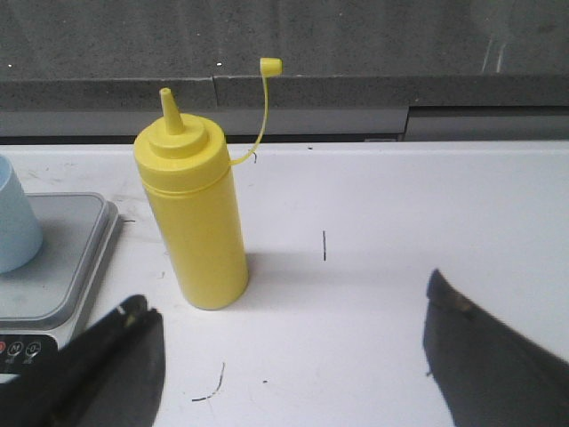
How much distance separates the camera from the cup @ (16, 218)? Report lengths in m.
0.354 meters.
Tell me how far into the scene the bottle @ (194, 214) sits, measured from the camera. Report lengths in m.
0.299 meters.
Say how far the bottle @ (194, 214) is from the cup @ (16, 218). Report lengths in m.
0.163 meters.
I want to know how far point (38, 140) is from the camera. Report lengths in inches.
22.9 inches.
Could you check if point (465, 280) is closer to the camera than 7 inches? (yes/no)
No.
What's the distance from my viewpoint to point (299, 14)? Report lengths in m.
0.608 meters.
